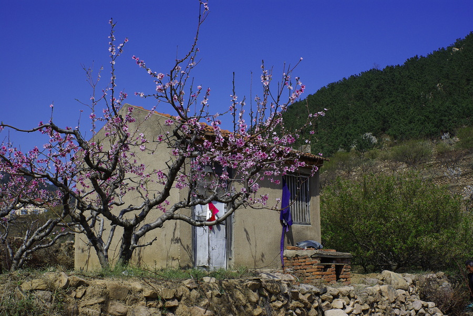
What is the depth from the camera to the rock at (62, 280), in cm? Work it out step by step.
Edges: (62, 271), (62, 289)
Physical span across the line of sight ≈ 23.0 cm
Apparent span = 289 - 271 = 18 px
Focal length ≈ 430 px
Distance = focal length × physical span / apparent span = 430 × 23.0 / 18 = 549.4 cm
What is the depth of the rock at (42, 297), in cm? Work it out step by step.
Edges: (34, 294), (52, 296)
Physical span across the line of sight ≈ 23.6 cm
Apparent span = √((52 - 34)² + (296 - 294)²) = 18 px
Distance = focal length × physical span / apparent span = 430 × 23.6 / 18 = 563.8 cm
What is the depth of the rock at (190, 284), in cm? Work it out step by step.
Edges: (182, 283), (196, 284)
Physical span across the line of sight ≈ 22.5 cm
Apparent span = √((196 - 182)² + (284 - 283)²) = 14 px
Distance = focal length × physical span / apparent span = 430 × 22.5 / 14 = 691.1 cm
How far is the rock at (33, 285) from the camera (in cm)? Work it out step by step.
Edges: (20, 285), (47, 285)
Physical span across the line of sight ≈ 36.3 cm
Apparent span = 47 - 20 = 27 px
Distance = focal length × physical span / apparent span = 430 × 36.3 / 27 = 578.1 cm
